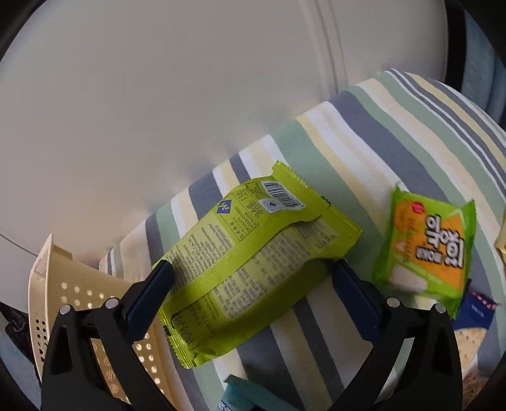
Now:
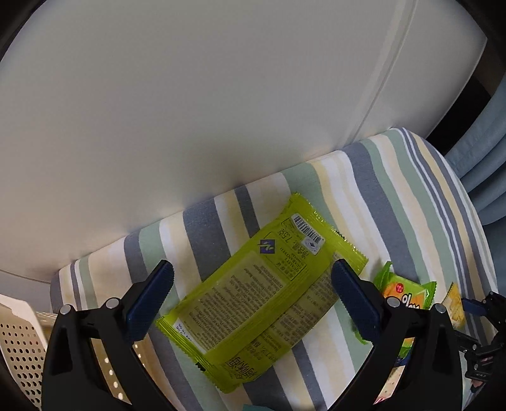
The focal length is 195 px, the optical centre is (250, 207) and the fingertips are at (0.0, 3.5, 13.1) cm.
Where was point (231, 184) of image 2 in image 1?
[227, 153]
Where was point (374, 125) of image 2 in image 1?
[358, 72]
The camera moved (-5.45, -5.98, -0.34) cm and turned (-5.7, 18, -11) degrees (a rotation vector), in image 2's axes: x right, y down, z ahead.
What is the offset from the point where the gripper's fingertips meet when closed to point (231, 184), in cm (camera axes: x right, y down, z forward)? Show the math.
In image 1: (227, 153)
Lens distortion: small
Without the rotation = (227, 153) rotated by (5.7, -18, 11) degrees = (173, 116)
Shift in y = 116 - 184 = -68 px
Pixels from centre = 116 - 207 = -91 px
Depth = (focal length · move down - pixels from centre · move ahead) / shift = (195 · (-5.98) - (-91) · (-0.34)) / (-68) = (-1166.1 - 30.94) / (-68) = -1197.04 / (-68) = 17.6 cm
Right of the camera = (x - centre x) · depth / focal length = (231 - 250) · 17.6 / 195 = -1.7 cm
Down from the camera = (y - centre y) · depth / focal length = (184 - 207) · 17.6 / 195 = -2.1 cm
From the fingertips = (right, down, depth) - fingertips = (-1.7, -2.1, 17.6) - (0.0, 3.5, 13.1) = (-1.7, -5.6, 4.5) cm
Would the fingertips close on that exact spot? no
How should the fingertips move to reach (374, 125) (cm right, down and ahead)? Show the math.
In image 1: (358, 72)
Lens distortion: too large to triangulate
Depth ≈ 19.1 cm
Right of the camera ≈ 15.5 cm
Down from the camera ≈ -10.3 cm
From the fingertips = (right, down, depth) - fingertips = (15.5, -10.3, 19.1) - (0.0, 3.5, 13.1) = (15.5, -13.8, 6.0) cm
Would the fingertips close on that exact spot? no
